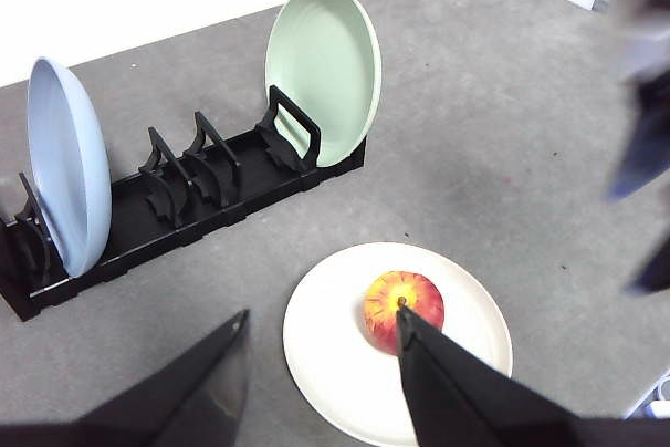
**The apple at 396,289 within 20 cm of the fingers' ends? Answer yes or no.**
No

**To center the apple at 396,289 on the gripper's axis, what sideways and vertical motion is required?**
6.2 cm right; 13.9 cm down

